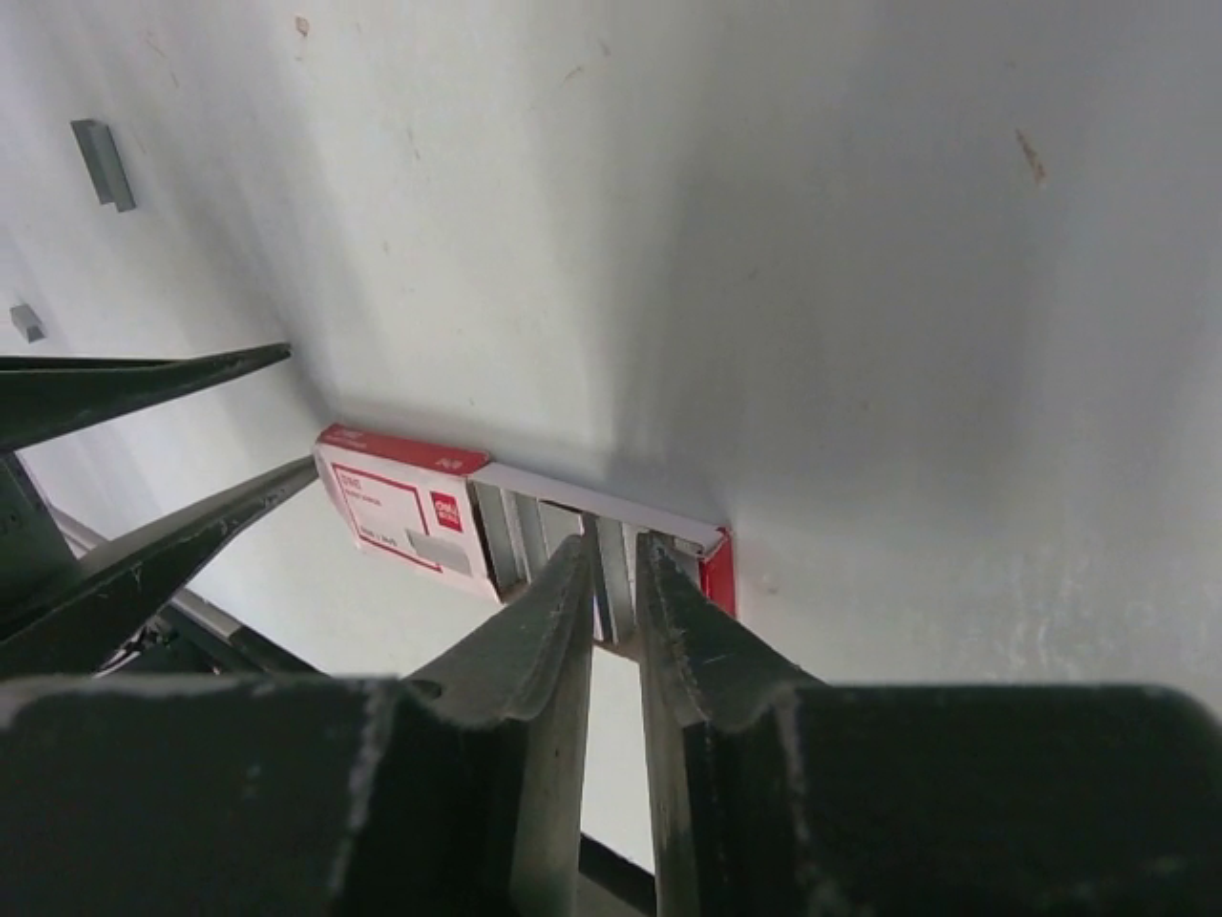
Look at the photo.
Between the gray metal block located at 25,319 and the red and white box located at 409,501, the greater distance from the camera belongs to the gray metal block.
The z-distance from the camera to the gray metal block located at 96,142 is 236 mm.
